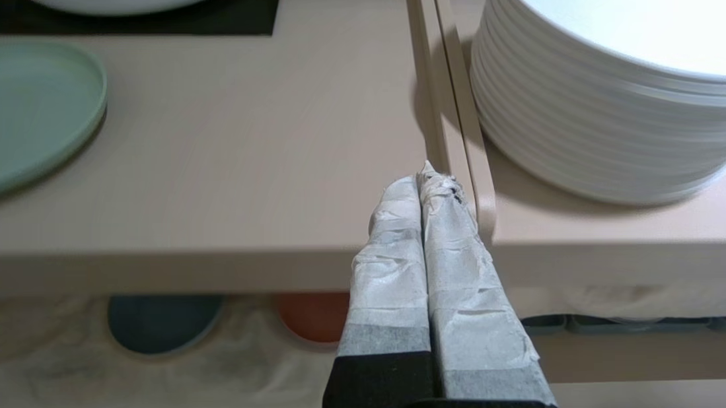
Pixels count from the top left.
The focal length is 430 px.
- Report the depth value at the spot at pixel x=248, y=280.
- 319 mm
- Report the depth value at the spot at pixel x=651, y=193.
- 284 mm
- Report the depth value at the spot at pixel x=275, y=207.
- 316 mm
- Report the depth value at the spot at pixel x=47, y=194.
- 325 mm
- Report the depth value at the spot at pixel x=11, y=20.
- 459 mm
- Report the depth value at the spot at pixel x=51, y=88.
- 396 mm
